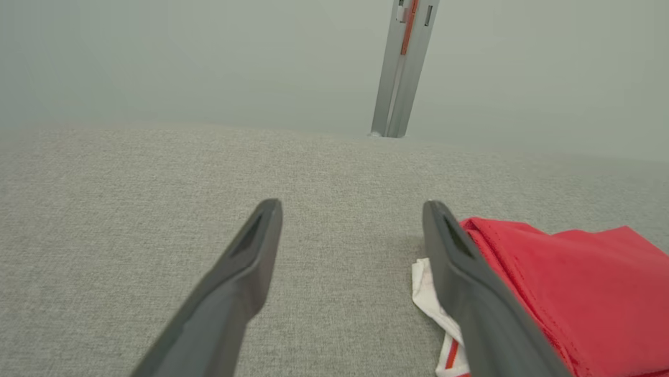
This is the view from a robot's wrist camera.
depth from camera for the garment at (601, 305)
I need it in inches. 7.4 in.
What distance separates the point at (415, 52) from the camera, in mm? 692 mm.
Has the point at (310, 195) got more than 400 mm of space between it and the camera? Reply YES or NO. NO.
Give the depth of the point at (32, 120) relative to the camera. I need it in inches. 27.8 in.
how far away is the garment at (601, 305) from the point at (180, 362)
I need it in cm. 21.7 cm.
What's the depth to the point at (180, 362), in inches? 2.4 in.
